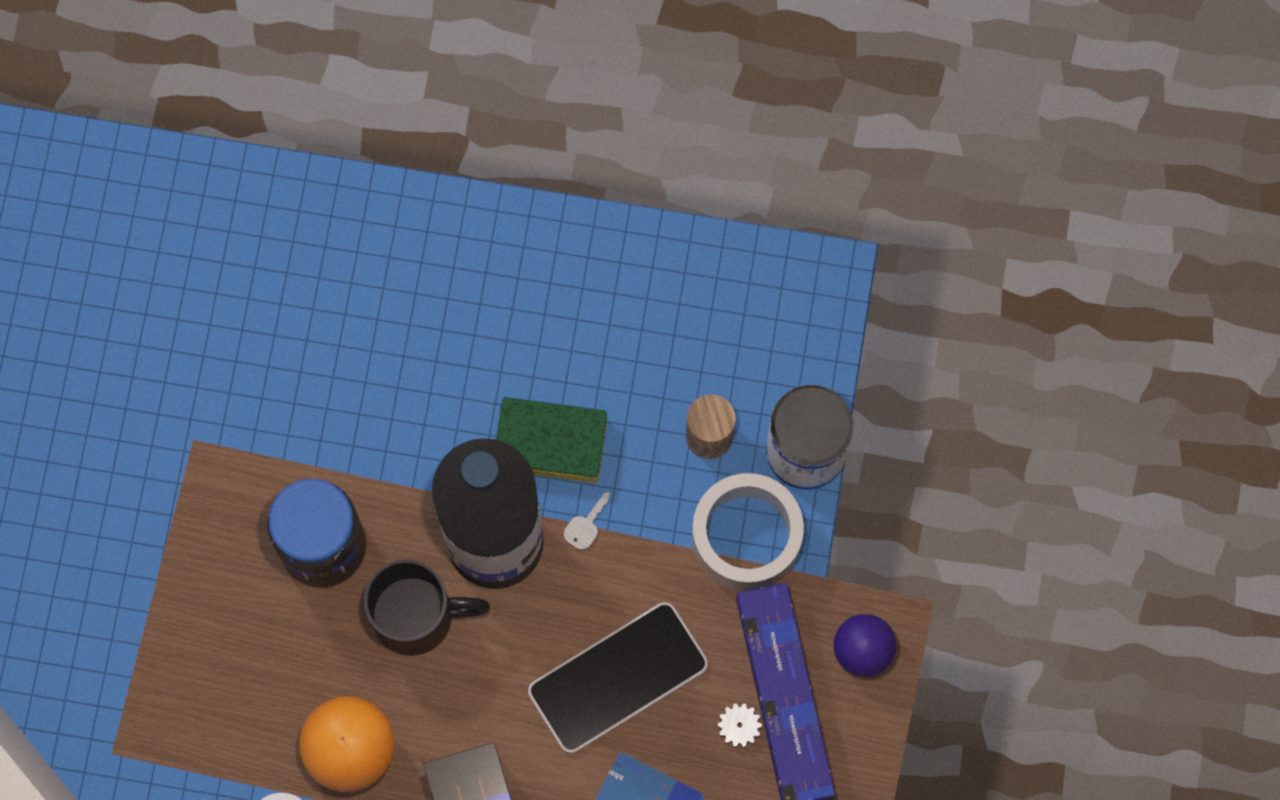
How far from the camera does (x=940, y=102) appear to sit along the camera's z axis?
404.5 cm

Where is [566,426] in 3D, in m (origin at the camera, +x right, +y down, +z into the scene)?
(-0.067, 0.024, 2.963)

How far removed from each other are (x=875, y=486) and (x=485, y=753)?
3.885ft

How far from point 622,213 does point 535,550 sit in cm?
34.9

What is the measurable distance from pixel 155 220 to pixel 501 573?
486 mm

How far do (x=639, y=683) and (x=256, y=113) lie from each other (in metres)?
1.353

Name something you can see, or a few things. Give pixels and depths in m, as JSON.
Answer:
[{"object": "can", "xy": [809, 437], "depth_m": 2.880}, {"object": "phone", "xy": [617, 677], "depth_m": 2.932}]

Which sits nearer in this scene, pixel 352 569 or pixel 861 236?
pixel 352 569

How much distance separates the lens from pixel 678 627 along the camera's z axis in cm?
294.3

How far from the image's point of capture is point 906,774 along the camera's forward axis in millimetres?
3849

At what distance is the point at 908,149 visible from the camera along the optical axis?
4030 mm

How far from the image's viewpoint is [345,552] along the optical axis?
2.862 meters

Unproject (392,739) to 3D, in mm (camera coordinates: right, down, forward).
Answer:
(-219, 301, 2880)

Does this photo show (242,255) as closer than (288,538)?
No

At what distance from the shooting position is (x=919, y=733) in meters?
3.861

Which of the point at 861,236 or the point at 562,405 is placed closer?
the point at 562,405

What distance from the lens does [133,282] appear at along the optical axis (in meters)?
3.026

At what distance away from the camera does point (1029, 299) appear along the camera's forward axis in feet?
13.077
